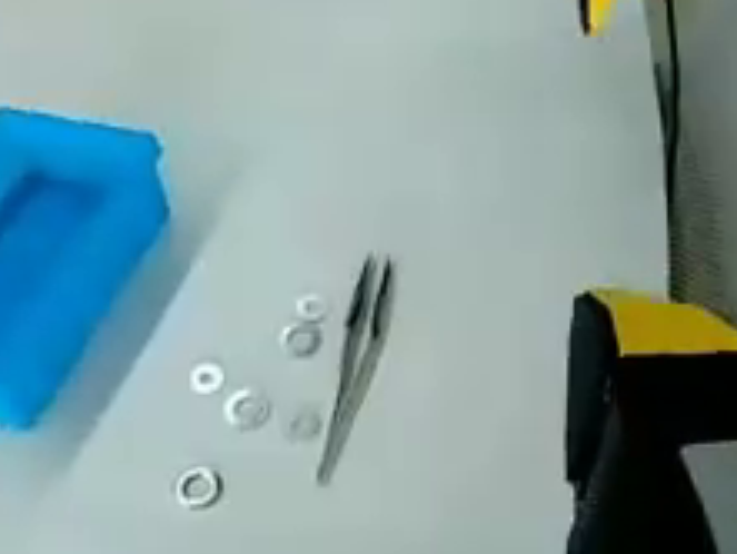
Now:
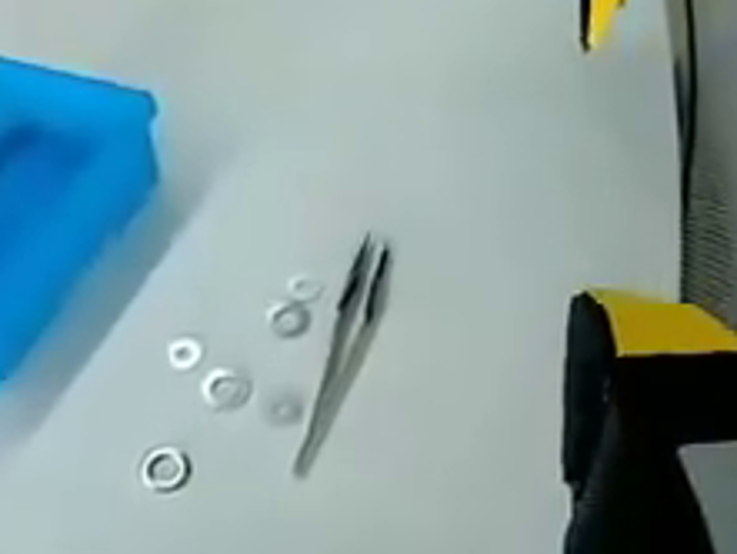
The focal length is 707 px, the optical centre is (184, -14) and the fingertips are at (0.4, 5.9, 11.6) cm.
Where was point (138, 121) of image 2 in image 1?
[144, 162]
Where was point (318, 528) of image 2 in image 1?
[339, 538]
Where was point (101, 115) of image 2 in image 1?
[109, 158]
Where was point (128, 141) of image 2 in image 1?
[137, 182]
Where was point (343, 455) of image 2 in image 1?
[361, 467]
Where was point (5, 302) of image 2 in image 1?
[33, 343]
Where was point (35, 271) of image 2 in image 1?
[59, 314]
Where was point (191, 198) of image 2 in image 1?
[201, 229]
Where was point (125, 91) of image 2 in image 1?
[130, 134]
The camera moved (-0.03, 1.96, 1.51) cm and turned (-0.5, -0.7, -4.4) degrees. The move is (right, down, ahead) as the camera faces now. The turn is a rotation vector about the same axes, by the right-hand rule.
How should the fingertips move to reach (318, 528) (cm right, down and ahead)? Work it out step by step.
Match in image 1: (339, 538)
Lens distortion: too large to triangulate
Depth by eye ≈ 19.0 cm
Right of the camera ≈ 4.7 cm
Down from the camera ≈ 19.0 cm
From the fingertips = (right, down, depth) − fingertips = (4.7, 19.0, 19.0) − (0.4, 5.9, 11.6) = (4.3, 13.1, 7.4) cm
Between the fingers? no
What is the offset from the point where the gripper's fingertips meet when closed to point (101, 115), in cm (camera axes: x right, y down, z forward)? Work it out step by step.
Match in image 1: (109, 158)
Lens distortion: too large to triangulate
Depth by eye ≈ 36.6 cm
Right of the camera ≈ -4.4 cm
Down from the camera ≈ 6.8 cm
From the fingertips = (right, down, depth) − fingertips = (-4.4, 6.8, 36.6) − (0.4, 5.9, 11.6) = (-4.8, 0.9, 25.0) cm
Between the fingers? no
